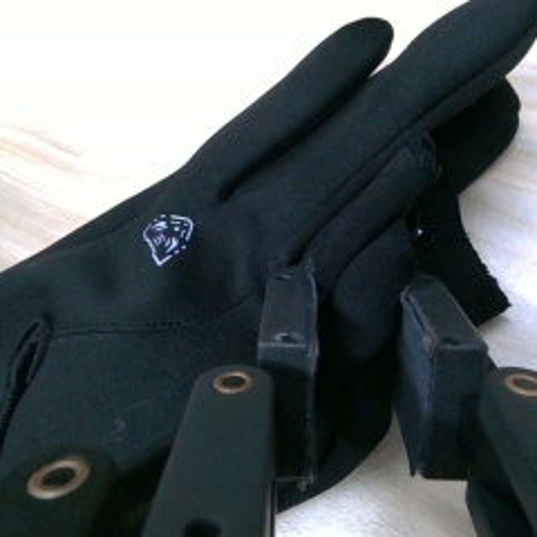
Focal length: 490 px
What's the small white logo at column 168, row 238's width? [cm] about 1.3 cm
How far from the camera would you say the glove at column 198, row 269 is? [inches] about 4.5 in
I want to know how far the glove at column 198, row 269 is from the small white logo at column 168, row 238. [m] about 0.013 m
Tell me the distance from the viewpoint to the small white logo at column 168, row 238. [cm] about 12.0 cm
